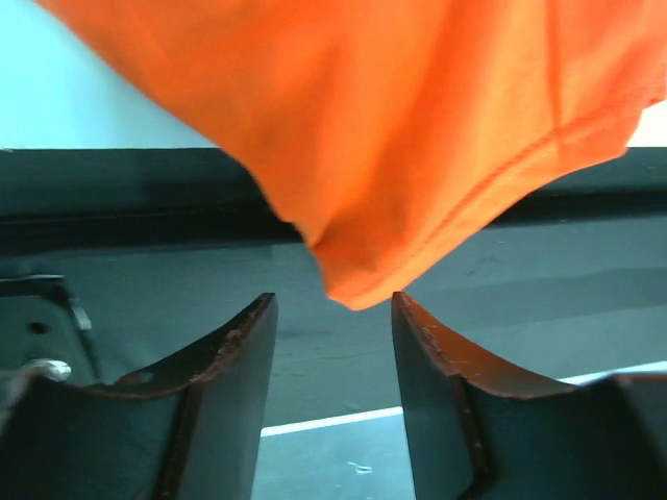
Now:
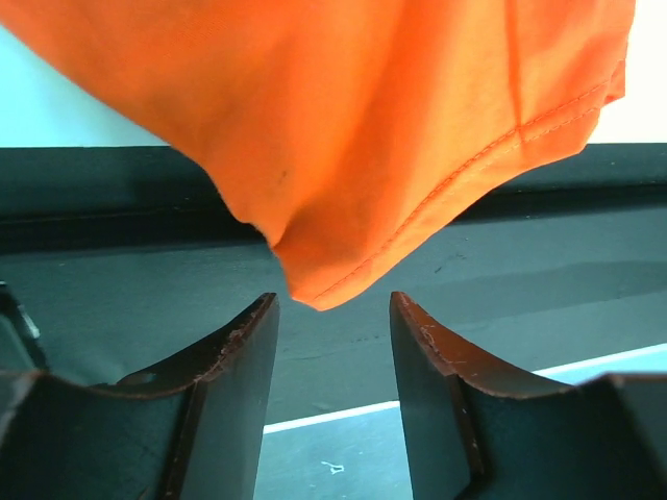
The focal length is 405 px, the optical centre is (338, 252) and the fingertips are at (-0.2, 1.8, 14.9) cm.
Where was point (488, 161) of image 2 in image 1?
[525, 164]
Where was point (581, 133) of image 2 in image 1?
[621, 137]
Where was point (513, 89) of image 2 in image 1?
[553, 91]
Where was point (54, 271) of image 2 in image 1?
[107, 266]
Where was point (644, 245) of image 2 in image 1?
out of view
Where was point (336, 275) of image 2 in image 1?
[372, 276]
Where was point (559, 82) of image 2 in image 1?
[600, 85]
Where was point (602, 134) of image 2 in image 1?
[646, 139]
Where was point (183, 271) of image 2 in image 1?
[225, 269]
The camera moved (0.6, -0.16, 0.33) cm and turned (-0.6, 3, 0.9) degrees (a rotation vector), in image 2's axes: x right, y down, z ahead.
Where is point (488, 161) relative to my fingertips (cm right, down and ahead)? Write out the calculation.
In image 1: (525, 164)
Lens distortion: small, but the point shifts too little to triangulate reliably
Depth ≈ 15.4 cm
Right of the camera = (x − centre x) × depth / focal length = (488 − 338) × 15.4 / 405 = 5.7 cm
Down from the camera = (y − centre y) × depth / focal length = (161 − 252) × 15.4 / 405 = -3.5 cm
Offset = (right, down, depth) − fingertips = (5.7, -3.5, 15.4) − (-0.2, 1.8, 14.9) = (5.9, -5.3, 0.5) cm
Is that point where the fingertips would close? no
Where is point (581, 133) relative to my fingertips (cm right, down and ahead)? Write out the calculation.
In image 1: (621, 137)
Lens distortion: small
With the camera's turn undone = (621, 137) rotated by (0.6, -3, -0.9) degrees = (590, 132)
Shift in x = 590 − 581 = 9 px, too small to triangulate
Depth ≈ 14.2 cm
Right of the camera = (x − centre x) × depth / focal length = (581 − 338) × 14.2 / 405 = 8.5 cm
Down from the camera = (y − centre y) × depth / focal length = (133 − 252) × 14.2 / 405 = -4.2 cm
Offset = (right, down, depth) − fingertips = (8.5, -4.2, 14.2) − (-0.2, 1.8, 14.9) = (8.7, -6.0, -0.7) cm
Is that point where the fingertips would close? no
